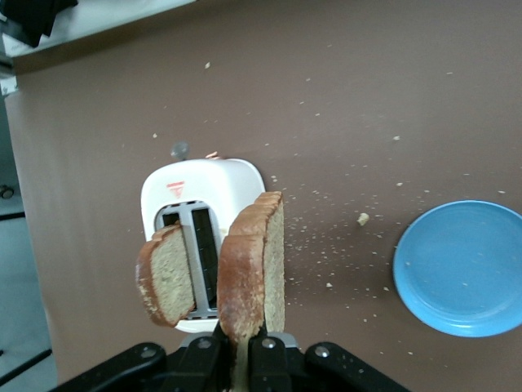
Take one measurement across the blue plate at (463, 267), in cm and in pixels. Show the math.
True size: about 19.7 cm
Edge pixels: (457, 201), (457, 336)
Apparent size = 336 - 201 = 135 px
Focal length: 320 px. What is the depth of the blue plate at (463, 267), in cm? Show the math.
Distance from the camera = focal length * true size / apparent size = 320 * 19.7 / 135 = 46.7 cm
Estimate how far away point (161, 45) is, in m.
0.55
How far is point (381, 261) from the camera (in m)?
0.49
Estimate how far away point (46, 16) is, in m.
0.56
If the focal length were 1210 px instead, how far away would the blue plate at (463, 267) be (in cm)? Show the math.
Distance from the camera = focal length * true size / apparent size = 1210 * 19.7 / 135 = 176.6 cm
